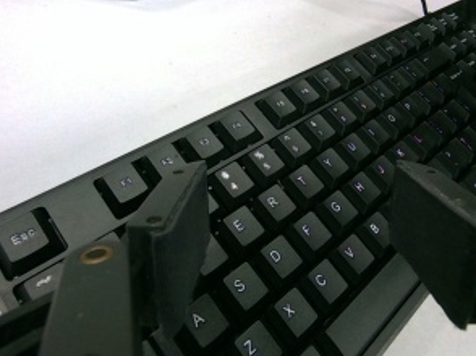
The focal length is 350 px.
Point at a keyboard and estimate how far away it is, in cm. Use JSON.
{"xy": [428, 97], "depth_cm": 22.3}
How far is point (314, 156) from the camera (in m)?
0.18
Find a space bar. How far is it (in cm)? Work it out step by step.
Pixel: (358, 324)
Opposite edges: (359, 295), (387, 320)
Span in pixels = √((387 - 359)² + (320 - 295)²) = 38 px
Real span ≈ 1.5 cm
Distance from the camera = focal length × real span / span in pixels = 350 × 1.5 / 38 = 13.8 cm
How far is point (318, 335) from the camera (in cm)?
13.2
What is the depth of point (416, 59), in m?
0.24
